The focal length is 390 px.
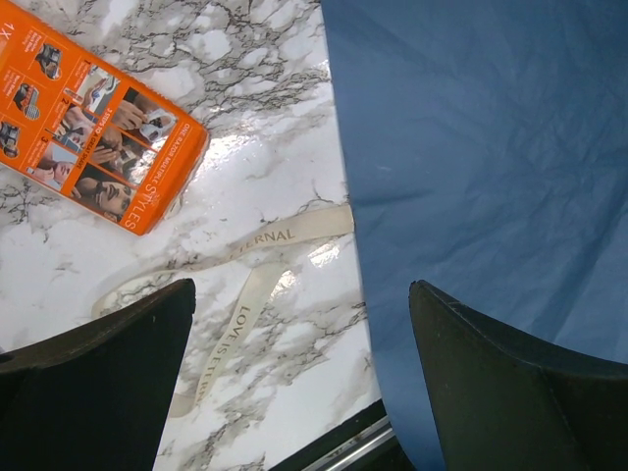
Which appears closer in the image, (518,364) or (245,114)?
(518,364)

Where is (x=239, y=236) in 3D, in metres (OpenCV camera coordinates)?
(-0.067, -0.003, 0.336)

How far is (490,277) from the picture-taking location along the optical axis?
38.2cm

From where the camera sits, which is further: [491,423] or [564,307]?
[564,307]

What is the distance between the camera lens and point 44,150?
27.6 centimetres

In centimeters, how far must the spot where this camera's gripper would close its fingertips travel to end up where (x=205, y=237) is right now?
20.4

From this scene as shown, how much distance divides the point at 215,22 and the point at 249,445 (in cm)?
38.7

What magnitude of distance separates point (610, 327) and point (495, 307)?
14.7cm

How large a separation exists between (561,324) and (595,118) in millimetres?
211

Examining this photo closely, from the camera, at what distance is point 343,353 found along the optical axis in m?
0.376

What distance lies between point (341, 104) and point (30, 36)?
22.8 cm

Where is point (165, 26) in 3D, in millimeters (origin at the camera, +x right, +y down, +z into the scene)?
(-117, -164, 293)

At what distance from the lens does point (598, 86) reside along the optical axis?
0.356 m

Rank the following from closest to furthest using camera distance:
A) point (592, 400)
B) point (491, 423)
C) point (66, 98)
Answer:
1. point (592, 400)
2. point (491, 423)
3. point (66, 98)

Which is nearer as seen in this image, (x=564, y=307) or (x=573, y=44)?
(x=573, y=44)

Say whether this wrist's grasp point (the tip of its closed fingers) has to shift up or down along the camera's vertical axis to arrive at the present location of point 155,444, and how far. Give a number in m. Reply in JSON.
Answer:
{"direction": "down", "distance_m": 0.043}

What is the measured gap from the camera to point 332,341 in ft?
1.219

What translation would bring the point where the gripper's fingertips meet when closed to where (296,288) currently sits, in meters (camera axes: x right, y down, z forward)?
(-0.012, 0.026, 0.205)

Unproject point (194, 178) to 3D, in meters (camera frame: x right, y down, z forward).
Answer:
(-0.102, -0.052, 0.320)

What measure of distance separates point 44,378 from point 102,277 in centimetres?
28.9

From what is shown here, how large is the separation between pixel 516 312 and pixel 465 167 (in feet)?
0.535

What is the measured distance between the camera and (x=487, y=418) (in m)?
0.084

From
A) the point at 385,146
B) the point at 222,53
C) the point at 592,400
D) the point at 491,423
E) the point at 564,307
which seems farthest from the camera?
the point at 564,307

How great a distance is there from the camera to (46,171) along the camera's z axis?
0.915 ft

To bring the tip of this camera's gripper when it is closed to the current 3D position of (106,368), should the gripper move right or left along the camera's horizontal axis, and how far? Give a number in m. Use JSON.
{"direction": "left", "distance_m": 0.042}

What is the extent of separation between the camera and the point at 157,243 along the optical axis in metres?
0.327

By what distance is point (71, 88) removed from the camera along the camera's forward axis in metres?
0.270
